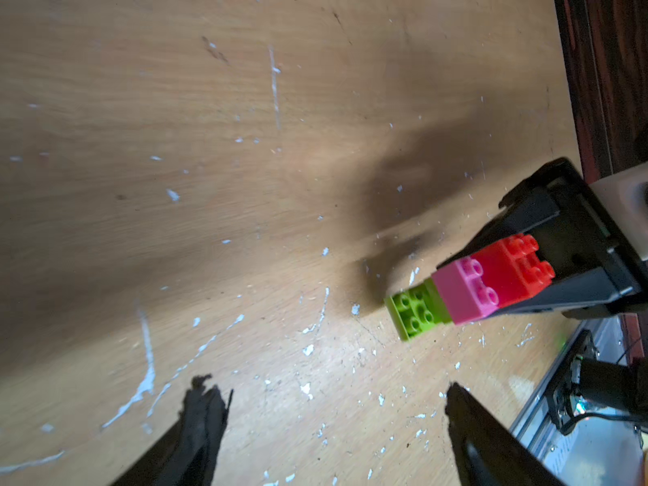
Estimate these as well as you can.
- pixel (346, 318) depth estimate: 0.221 metres
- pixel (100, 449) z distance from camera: 0.138 metres
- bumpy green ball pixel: not visible
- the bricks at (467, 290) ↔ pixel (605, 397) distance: 0.434 metres
